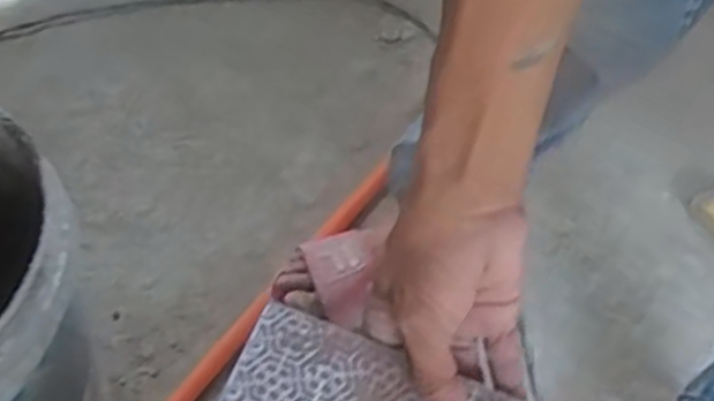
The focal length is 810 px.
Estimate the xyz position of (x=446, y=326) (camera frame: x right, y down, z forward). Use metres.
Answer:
(0.042, 0.060, 0.396)

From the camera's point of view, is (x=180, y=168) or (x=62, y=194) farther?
(x=180, y=168)

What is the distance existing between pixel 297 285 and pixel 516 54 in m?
0.51

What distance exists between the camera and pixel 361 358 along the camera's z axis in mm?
428

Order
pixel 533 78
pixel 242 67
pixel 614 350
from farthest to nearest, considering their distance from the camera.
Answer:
pixel 242 67 > pixel 614 350 > pixel 533 78

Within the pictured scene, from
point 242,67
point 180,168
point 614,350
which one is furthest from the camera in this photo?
point 242,67

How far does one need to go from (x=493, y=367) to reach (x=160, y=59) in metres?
0.81

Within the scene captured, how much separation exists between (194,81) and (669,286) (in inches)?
25.09

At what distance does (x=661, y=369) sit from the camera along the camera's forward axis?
86.0 cm

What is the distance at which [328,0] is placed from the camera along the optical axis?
3.936ft

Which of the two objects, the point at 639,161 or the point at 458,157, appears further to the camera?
the point at 639,161

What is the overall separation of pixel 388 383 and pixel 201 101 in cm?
71.9

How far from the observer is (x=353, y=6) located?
1.20m

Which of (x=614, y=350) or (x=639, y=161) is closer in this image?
(x=614, y=350)

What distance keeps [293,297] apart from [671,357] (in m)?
0.39

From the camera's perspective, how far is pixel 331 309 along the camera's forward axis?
2.669 ft

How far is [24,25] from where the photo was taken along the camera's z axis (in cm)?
115.1

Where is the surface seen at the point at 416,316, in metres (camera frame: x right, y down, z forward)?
(0.028, 0.055, 0.393)

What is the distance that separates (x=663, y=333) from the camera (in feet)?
2.92

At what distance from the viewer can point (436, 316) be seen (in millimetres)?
394

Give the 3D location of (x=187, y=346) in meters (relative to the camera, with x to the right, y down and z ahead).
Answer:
(-0.177, 0.150, 0.836)

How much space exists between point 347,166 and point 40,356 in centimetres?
52.8

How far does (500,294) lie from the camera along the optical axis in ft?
1.35
